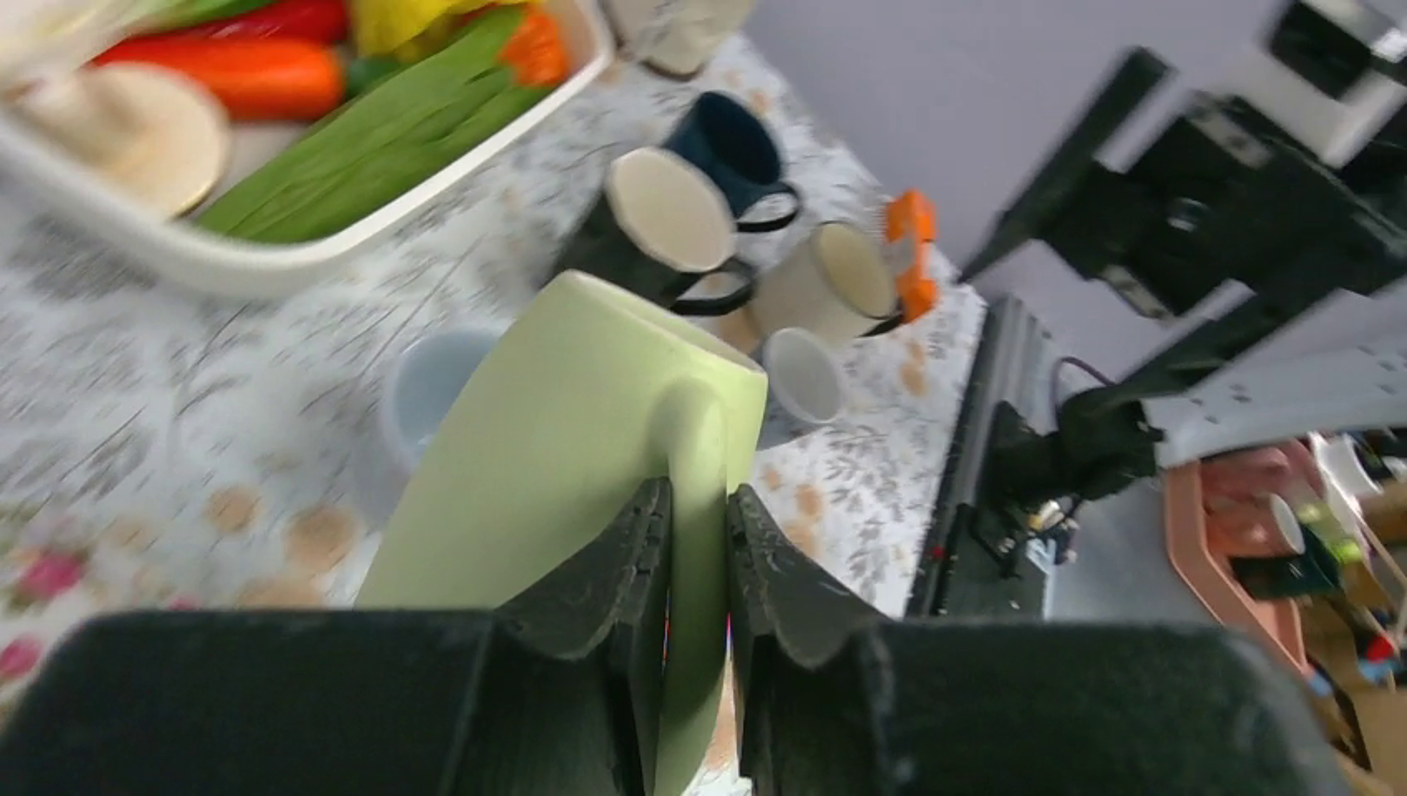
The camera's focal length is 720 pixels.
If the handle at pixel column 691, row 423 stays put, does the mug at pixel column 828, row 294 need a nudge closer to the camera or farther from the camera to meet it?
A: closer
B: farther
A
Does the mug measure over 300 millimeters across?
A: Yes
B: No
B
Vertically in the frame, which direction is the mug from the handle: down or up?
A: down
B: up
B
